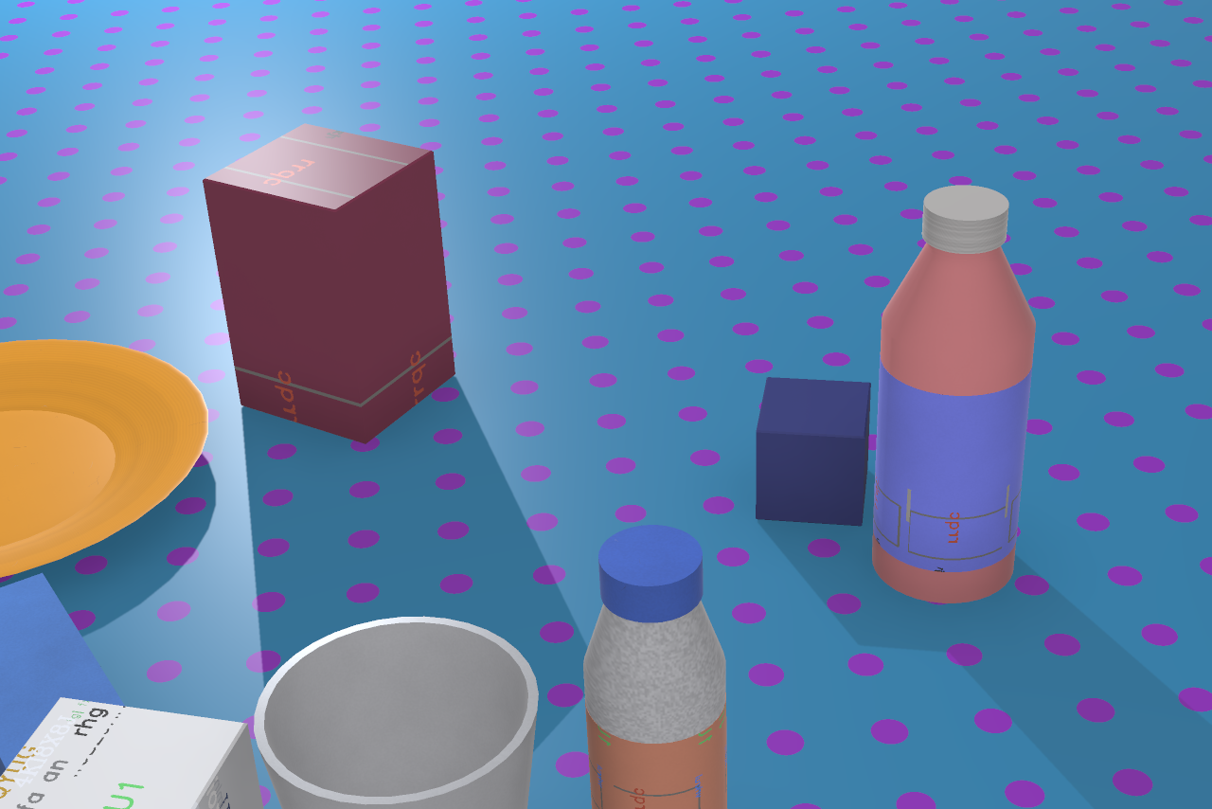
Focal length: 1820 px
Query: Check the length of the box at (332, 278). Report lengths in millimeters. A rough figure will do.
Result: 145
Query: Okay, the box at (332, 278) versus the bottle at (654, 678): which one's closer to the camera?
Result: bottle
Query: How far should the jaws open to grab the cube at (812, 451) in millimeters? A rough figure will do.
Result: 45
Query: How far should the jaws open to grab the box at (332, 278) in millimeters? A rough figure will do.
Result: 101
Query: If I'm looking through this camera, how far away is the cube at (812, 451) in millimeters? A rough figure will do.
Result: 740
